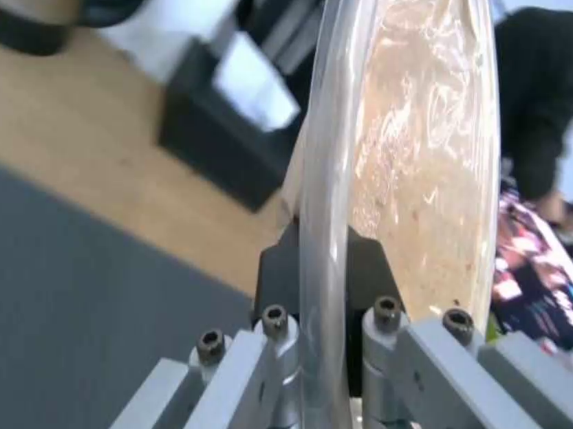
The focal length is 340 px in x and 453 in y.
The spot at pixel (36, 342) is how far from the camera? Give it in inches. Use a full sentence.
The camera sees the spot at pixel (36, 342) at a depth of 10.4 inches.
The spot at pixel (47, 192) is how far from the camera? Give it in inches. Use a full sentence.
The camera sees the spot at pixel (47, 192) at a depth of 12.6 inches.
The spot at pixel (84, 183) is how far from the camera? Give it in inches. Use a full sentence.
The camera sees the spot at pixel (84, 183) at a depth of 14.0 inches.
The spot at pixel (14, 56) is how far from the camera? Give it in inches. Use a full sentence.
The camera sees the spot at pixel (14, 56) at a depth of 14.1 inches.
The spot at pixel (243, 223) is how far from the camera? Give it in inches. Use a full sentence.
The camera sees the spot at pixel (243, 223) at a depth of 20.6 inches.
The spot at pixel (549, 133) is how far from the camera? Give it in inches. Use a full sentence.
The camera sees the spot at pixel (549, 133) at a depth of 38.7 inches.
